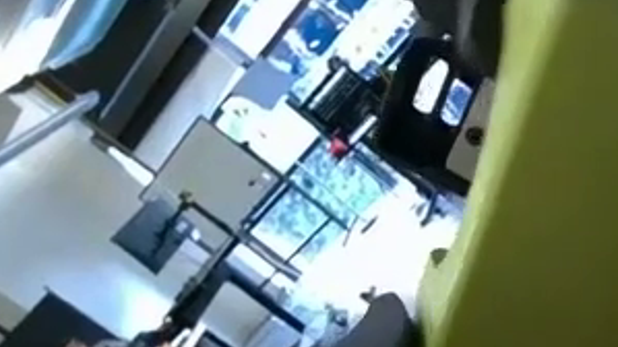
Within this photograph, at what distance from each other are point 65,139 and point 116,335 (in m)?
1.620

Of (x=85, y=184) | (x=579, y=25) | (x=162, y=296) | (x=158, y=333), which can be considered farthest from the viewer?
(x=85, y=184)

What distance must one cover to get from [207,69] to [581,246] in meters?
4.969

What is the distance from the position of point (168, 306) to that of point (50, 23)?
6.208 feet

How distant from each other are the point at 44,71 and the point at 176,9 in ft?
3.546

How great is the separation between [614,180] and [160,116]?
203.67 inches

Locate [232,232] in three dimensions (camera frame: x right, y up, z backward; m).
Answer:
(-0.461, -0.379, -4.423)

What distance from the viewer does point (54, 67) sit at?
16.418 feet

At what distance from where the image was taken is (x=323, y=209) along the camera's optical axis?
4.672m

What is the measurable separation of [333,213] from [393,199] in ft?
1.399

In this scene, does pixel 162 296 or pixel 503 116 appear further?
pixel 162 296

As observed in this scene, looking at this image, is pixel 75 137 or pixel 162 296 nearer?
pixel 162 296

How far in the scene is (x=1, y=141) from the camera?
16.029 ft

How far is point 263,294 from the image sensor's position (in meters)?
4.593

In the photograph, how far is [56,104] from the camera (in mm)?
5191

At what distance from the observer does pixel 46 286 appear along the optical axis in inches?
175.10

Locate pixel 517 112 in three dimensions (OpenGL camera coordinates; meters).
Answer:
(0.022, 0.007, -0.069)

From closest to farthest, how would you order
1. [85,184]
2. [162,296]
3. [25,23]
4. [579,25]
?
[579,25] < [25,23] < [162,296] < [85,184]

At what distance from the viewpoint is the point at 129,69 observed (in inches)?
201.93

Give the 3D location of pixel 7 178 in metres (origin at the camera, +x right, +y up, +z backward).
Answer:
(-1.918, -0.048, -4.861)

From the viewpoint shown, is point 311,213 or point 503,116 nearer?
point 503,116

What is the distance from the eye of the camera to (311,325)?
458.9 cm

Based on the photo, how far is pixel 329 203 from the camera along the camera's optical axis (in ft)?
15.306
